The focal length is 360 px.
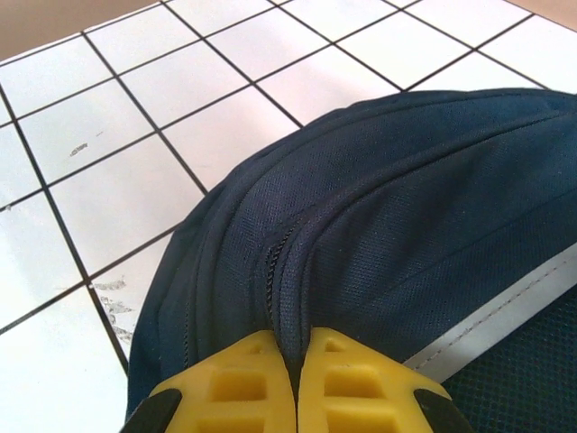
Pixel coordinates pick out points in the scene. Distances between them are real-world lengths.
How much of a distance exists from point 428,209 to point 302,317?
2.27 inches

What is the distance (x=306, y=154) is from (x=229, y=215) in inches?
1.30

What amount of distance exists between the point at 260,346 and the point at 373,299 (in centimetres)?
3.9

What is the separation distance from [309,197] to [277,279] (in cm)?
3.3

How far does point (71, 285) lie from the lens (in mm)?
236

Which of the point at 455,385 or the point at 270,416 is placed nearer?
the point at 270,416

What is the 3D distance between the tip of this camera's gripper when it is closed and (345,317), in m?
0.017

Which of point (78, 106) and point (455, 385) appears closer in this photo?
point (455, 385)

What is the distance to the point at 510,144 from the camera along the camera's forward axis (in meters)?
0.127

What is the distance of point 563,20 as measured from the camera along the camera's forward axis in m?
0.369

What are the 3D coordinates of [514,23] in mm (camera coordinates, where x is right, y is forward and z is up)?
(239, 373, 207)

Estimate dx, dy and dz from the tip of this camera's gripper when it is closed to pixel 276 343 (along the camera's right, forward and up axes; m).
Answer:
(-0.005, -0.011, 0.006)

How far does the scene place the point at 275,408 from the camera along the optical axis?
0.188 feet

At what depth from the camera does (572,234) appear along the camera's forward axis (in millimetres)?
116

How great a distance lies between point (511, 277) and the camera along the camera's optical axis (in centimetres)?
10.7

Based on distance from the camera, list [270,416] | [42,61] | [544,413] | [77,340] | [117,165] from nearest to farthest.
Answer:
[270,416] < [544,413] < [77,340] < [117,165] < [42,61]

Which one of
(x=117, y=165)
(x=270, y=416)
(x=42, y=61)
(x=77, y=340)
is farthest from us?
(x=42, y=61)

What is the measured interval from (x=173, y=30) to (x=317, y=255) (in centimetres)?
40.0

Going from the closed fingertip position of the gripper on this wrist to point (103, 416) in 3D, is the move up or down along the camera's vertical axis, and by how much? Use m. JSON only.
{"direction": "down", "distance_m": 0.073}

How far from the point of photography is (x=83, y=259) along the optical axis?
24.7 centimetres

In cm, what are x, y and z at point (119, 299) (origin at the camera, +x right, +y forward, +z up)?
(-11.0, 23.0, -5.1)

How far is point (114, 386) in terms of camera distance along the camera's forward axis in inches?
7.93

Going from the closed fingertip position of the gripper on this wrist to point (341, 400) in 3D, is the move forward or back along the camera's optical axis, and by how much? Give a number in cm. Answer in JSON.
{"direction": "back", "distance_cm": 3.4}

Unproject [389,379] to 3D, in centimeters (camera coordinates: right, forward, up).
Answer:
(1.9, 6.6, -2.9)

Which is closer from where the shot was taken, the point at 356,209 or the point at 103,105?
the point at 356,209

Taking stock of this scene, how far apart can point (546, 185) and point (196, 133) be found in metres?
0.258

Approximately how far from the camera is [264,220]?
106 millimetres
